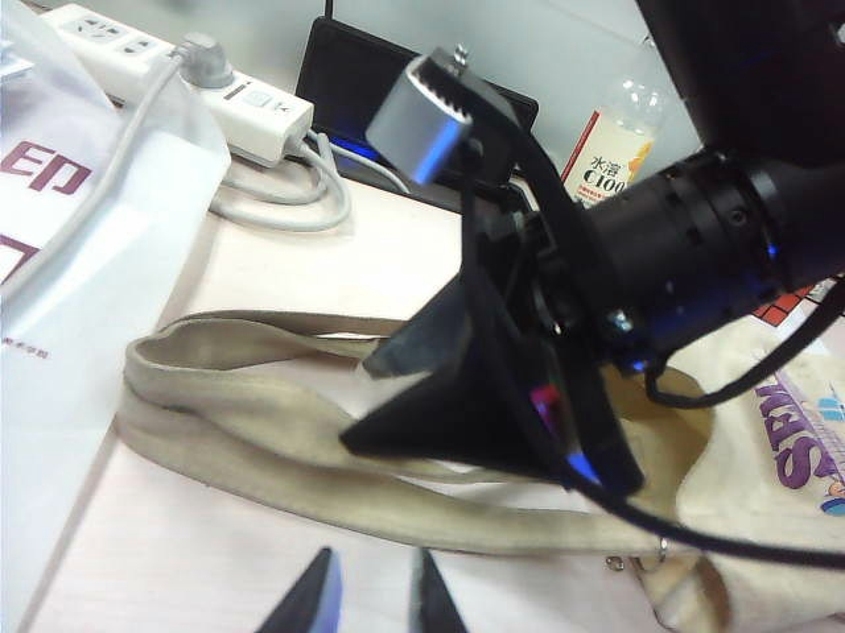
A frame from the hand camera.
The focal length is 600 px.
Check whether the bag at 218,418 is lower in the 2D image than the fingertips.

No.

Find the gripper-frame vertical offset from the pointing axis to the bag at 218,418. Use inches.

In gripper coordinates, the vertical correction needed to align with the bag at 218,418 is 2.5 in down.

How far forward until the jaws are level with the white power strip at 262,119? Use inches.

Along the tool axis, the white power strip at 262,119 sits beyond the tool tip by 14.7 in.

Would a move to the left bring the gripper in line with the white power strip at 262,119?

yes

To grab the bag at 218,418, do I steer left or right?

To reach the bag at 218,418, the hand has to go left.

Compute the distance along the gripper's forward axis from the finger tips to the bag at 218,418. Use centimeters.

The remaining forward travel before the fingers are even with the bag at 218,418 is 11.4 cm.

